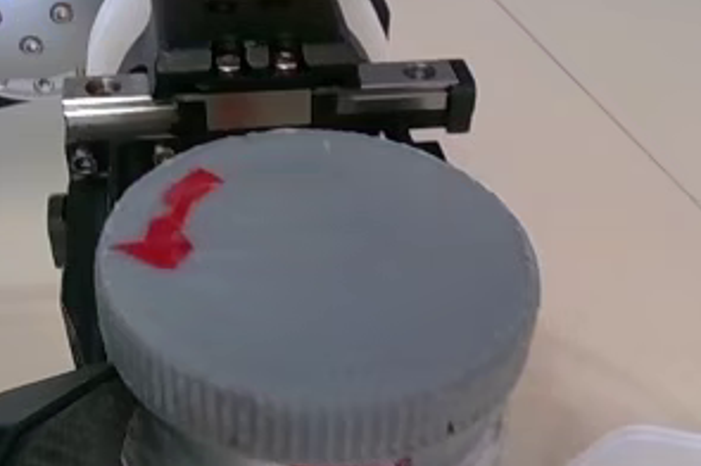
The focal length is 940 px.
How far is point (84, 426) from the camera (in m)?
0.084
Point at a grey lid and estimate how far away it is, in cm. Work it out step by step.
Location: (321, 296)
Opposite edges: (98, 297), (538, 297)
Size in pixels = 538 - 98 = 440 px
Actual size ≈ 4.6 cm
Distance = focal length · actual size / size in pixels = 940 · 4.6 / 440 = 9.8 cm
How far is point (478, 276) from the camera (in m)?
0.101
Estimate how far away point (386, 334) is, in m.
0.093
